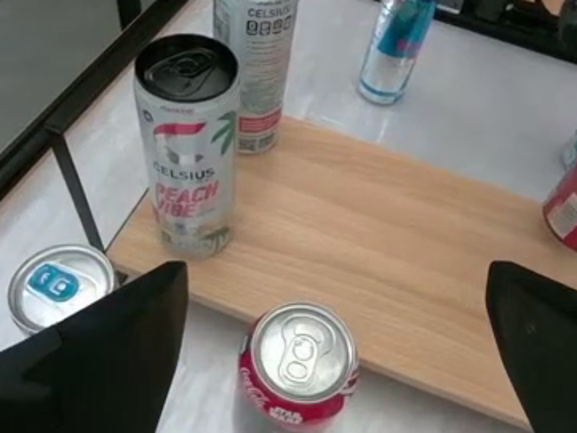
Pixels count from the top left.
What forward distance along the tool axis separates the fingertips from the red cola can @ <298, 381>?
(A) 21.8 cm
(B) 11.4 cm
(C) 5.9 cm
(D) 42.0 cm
B
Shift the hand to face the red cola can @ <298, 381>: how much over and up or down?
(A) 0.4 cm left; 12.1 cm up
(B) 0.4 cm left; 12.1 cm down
B
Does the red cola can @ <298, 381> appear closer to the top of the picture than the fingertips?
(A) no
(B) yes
A
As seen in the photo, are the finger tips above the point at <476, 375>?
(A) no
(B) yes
B
